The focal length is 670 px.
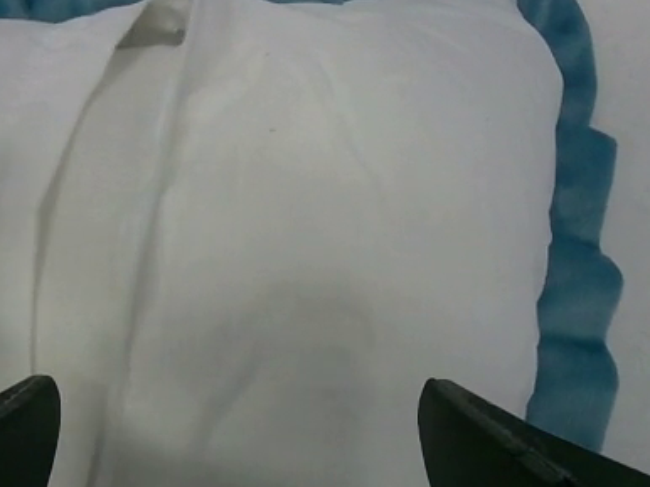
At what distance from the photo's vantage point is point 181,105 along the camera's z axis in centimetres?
21.4

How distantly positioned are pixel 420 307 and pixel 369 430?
0.144ft

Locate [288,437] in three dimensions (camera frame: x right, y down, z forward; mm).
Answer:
(-11, 60, 200)

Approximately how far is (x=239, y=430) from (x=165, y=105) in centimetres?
10.6

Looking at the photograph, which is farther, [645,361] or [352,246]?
[645,361]

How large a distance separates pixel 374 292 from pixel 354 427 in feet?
0.14

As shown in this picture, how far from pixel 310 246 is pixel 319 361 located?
0.121 feet

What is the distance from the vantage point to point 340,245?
0.22 metres

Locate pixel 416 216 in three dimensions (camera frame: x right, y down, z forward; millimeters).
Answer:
(30, -9, 228)

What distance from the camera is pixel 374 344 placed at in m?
0.21

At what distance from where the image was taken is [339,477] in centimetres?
20.2

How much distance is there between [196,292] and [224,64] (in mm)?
79

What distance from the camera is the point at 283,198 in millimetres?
216

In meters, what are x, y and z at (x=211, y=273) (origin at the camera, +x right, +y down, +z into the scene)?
(-0.035, 0.009, 0.202)

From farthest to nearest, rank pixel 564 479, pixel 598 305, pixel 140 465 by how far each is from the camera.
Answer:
pixel 598 305
pixel 140 465
pixel 564 479

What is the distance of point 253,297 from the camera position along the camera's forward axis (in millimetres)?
205

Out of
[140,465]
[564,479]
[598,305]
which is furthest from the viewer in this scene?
[598,305]

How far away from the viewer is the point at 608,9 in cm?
35.9

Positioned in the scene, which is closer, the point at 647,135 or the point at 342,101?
the point at 342,101

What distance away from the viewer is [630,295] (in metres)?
0.35

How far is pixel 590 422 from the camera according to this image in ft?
0.97

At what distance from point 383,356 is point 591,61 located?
0.20 meters

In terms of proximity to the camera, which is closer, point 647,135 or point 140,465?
point 140,465
